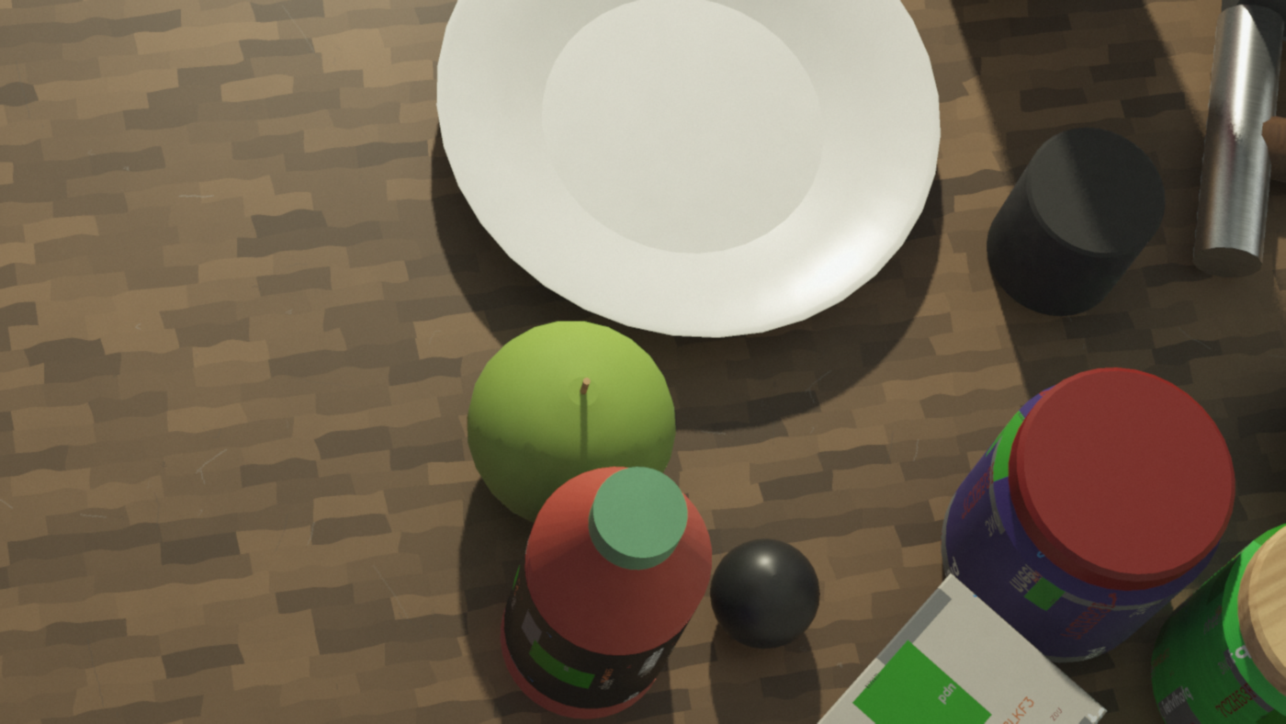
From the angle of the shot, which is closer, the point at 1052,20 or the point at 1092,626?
the point at 1092,626

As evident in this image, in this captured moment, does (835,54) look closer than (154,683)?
No

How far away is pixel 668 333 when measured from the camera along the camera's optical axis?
1.009 metres

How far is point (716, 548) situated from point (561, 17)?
0.223m

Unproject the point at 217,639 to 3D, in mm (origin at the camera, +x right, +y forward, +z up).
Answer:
(-152, 965, -99)

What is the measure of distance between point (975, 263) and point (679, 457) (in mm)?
147

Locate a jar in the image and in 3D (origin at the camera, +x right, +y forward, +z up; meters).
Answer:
(1091, 511), at (0.153, 0.923, -0.051)

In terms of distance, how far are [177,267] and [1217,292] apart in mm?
406

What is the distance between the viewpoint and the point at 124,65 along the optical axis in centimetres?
104.2

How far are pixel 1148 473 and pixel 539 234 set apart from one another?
24.8 centimetres

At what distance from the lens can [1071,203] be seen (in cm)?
101.1

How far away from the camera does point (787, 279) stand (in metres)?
1.033

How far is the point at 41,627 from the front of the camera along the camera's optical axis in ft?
3.142

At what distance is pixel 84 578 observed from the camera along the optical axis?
0.966 meters

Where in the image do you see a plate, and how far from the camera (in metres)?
[692,150], 1.059 metres

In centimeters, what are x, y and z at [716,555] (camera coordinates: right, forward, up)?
(2.7, 100.4, -7.2)

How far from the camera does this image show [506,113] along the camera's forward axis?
104.7 cm

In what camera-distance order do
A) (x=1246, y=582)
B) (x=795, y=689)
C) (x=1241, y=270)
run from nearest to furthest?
(x=1246, y=582)
(x=795, y=689)
(x=1241, y=270)

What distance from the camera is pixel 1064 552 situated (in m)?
0.917
